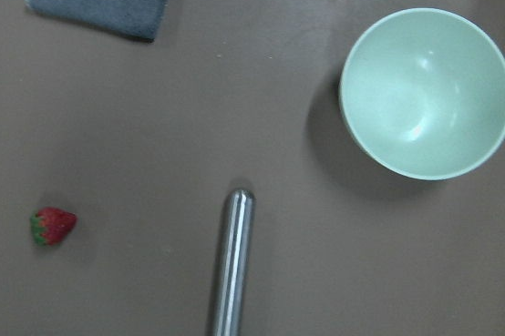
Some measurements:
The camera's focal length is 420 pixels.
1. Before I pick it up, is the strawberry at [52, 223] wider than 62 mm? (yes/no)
No.
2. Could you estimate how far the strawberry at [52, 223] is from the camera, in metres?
Roughly 0.35 m.
